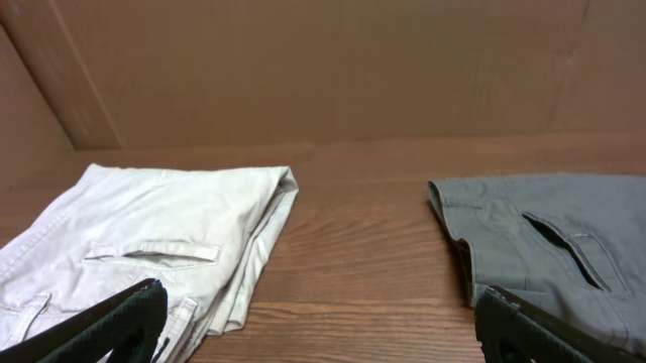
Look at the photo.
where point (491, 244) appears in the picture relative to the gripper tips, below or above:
above
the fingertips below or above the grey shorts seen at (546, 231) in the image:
below
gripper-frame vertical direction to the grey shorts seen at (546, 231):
down
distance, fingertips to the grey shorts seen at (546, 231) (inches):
12.1
